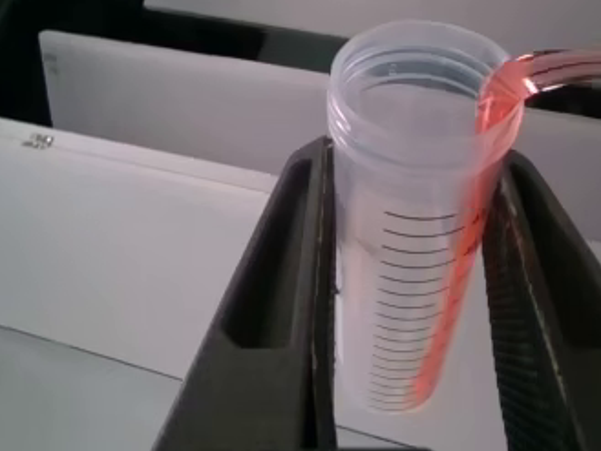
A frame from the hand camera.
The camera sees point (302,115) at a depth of 110 cm.
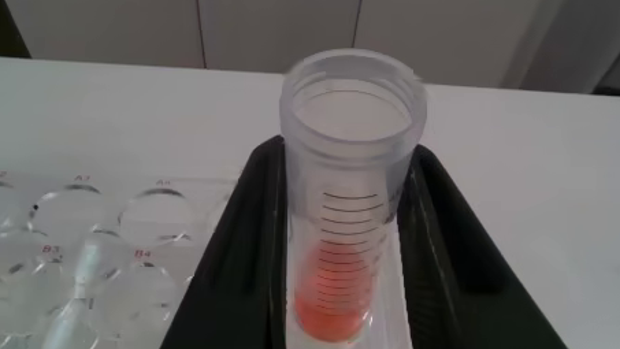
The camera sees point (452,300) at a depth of 8 cm.
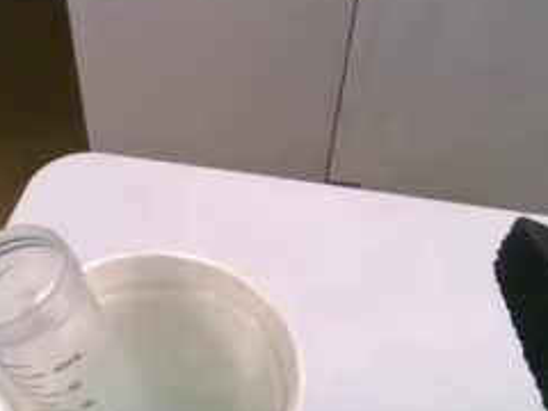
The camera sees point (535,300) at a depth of 12 cm.
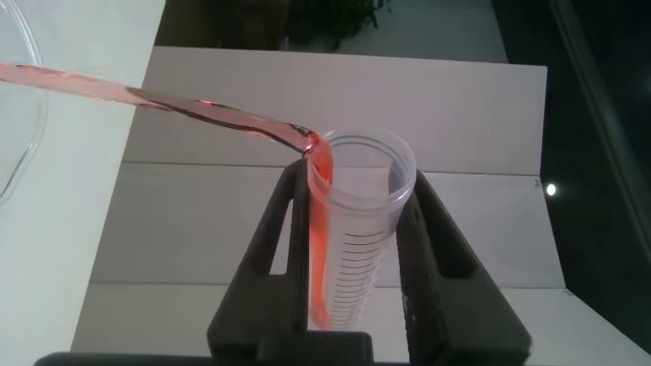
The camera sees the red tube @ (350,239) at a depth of 11 cm.
